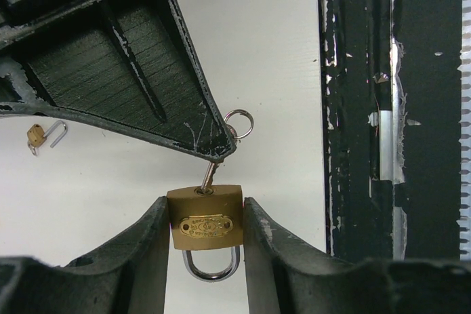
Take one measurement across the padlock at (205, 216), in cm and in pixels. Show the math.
Actual size ≈ 2.7 cm
Opposite edges: (204, 192), (207, 249)
Apparent size = √((207 - 204)² + (249 - 192)²) = 57 px
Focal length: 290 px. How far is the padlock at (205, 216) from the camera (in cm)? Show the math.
Depth = focal length × actual size / apparent size = 290 × 2.7 / 57 = 13.7 cm
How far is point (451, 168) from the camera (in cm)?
26.7
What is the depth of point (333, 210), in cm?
31.7
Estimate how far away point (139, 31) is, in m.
0.11
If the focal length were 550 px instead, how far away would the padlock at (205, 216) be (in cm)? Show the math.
Depth = focal length × actual size / apparent size = 550 × 2.7 / 57 = 26.1 cm
